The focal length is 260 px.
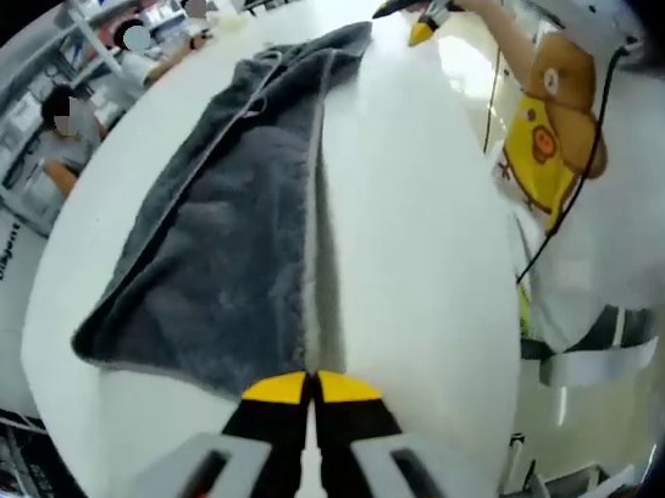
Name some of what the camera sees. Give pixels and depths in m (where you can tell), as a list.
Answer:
- grey fleecy towel (232,231): 0.194 m
- cable (598,137)
- round white table (415,243): 0.173 m

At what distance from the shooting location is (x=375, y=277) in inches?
6.65

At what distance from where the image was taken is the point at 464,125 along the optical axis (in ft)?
0.706

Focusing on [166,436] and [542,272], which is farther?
[542,272]

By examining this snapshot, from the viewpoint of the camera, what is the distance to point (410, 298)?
156mm

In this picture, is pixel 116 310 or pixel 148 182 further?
pixel 148 182

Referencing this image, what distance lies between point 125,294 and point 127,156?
47.8cm

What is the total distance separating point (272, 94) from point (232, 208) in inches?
7.25

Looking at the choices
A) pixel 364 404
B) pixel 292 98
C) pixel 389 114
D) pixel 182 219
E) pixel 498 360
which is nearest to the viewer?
pixel 364 404

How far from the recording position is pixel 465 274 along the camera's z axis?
0.503 ft

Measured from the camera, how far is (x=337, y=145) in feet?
0.780

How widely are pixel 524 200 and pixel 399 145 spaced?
0.224 metres

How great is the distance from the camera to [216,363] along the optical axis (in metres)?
0.149

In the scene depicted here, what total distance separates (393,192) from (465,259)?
77 millimetres

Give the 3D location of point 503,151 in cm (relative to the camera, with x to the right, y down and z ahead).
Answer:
(26.0, -14.8, 30.6)

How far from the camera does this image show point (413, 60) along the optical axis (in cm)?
30.4

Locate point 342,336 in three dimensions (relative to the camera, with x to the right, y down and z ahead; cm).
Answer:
(0.6, 5.5, 15.6)

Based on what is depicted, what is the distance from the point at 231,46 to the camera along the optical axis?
70.1cm
